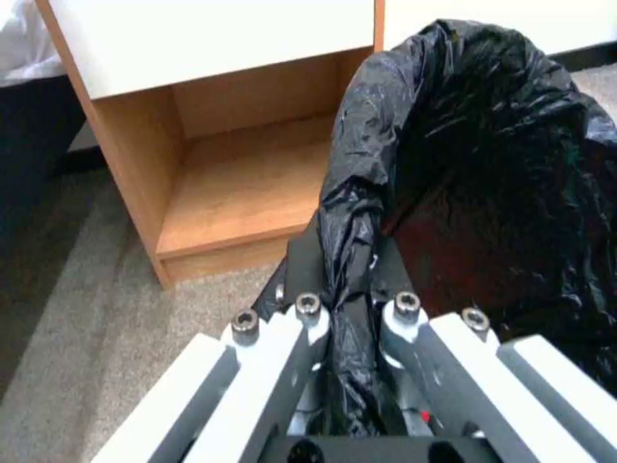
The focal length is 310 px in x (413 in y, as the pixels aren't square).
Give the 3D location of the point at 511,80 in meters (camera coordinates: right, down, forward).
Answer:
(0.108, -0.062, 0.167)

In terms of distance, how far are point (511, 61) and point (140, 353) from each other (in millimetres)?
554

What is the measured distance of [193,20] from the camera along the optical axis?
1.185 ft

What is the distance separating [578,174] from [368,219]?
0.16 meters

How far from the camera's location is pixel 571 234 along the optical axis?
0.643 ft

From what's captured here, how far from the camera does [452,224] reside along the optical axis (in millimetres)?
210

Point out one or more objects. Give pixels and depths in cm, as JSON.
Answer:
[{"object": "folded liner", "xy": [350, 212], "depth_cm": 11.0}]

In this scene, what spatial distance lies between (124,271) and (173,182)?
16.3 cm

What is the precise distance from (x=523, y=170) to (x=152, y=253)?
0.53 metres

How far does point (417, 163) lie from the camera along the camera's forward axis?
0.18m

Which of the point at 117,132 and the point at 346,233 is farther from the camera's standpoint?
the point at 117,132

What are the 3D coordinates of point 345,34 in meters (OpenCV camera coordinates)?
(0.046, -0.188, 0.394)

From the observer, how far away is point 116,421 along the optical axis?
44.5cm

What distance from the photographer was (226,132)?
30.53 inches

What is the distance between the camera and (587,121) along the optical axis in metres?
0.18

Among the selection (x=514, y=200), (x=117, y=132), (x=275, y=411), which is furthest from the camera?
(x=117, y=132)

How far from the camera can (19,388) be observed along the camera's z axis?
49.1 cm

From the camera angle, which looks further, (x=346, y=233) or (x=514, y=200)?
(x=514, y=200)
